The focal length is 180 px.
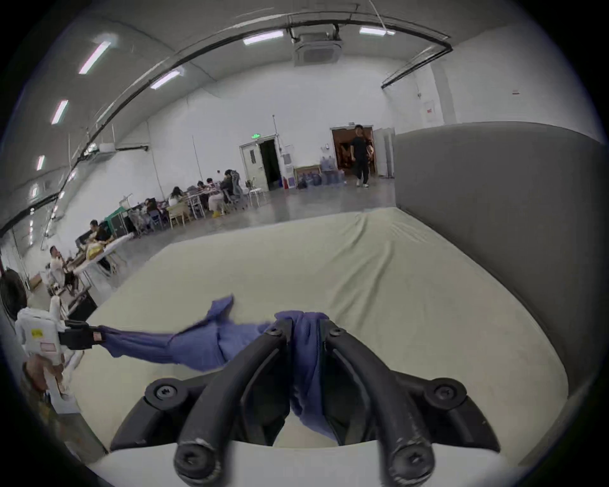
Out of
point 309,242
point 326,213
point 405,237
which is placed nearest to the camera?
point 405,237

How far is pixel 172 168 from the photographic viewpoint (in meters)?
6.135

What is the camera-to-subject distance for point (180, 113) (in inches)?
201.83

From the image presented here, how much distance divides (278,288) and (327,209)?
9.391 feet

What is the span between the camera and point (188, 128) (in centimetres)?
547.9

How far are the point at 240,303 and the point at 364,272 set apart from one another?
0.437 meters

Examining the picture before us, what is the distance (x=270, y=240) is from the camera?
40.09 inches

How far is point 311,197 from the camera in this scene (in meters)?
4.629

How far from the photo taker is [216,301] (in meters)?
0.568

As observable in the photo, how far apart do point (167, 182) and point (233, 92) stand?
4.847 m

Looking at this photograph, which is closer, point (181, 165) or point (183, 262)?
point (183, 262)

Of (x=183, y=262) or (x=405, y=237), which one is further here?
(x=183, y=262)

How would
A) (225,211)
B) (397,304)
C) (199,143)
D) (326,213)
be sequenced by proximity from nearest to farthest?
(397,304) < (326,213) < (225,211) < (199,143)

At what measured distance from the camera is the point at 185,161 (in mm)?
6063

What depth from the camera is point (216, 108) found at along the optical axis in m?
5.238

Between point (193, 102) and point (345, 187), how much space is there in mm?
7167

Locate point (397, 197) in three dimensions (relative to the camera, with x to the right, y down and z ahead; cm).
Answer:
(64.5, -31.9, 111.3)

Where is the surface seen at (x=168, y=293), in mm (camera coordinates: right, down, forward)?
(-630, 234, 664)

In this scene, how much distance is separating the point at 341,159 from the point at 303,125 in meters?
2.168

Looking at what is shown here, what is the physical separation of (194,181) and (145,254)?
15.226 feet

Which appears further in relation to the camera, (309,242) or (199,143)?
(199,143)

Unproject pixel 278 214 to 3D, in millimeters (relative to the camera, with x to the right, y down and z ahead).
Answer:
(-527, -587, 3586)

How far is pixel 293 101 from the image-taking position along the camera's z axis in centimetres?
534.3
